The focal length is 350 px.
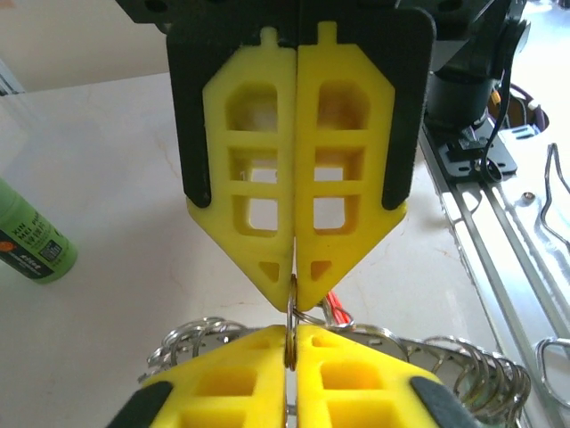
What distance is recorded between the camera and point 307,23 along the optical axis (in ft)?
0.222

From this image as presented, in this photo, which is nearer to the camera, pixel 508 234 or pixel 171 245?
pixel 508 234

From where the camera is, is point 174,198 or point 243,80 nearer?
point 243,80

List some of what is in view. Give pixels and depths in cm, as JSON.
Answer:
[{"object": "green cylindrical bottle", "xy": [31, 245], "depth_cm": 31.2}]

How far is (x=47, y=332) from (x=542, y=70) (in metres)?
0.638

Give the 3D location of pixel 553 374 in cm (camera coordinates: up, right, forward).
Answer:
(-10.9, 18.1, 23.5)

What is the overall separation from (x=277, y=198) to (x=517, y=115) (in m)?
0.440

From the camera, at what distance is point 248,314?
0.294m

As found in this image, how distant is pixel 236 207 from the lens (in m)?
0.084

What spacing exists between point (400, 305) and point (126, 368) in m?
0.225

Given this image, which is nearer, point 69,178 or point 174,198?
point 174,198

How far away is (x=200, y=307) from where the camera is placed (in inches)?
12.00

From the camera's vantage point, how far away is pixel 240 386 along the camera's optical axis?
73 mm

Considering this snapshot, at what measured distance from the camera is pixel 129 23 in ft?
2.042

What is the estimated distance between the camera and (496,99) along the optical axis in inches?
16.08

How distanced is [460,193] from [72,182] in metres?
0.457

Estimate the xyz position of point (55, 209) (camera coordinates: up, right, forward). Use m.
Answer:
(0.004, -0.275, 0.415)

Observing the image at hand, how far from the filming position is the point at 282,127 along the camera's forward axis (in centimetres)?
7.5
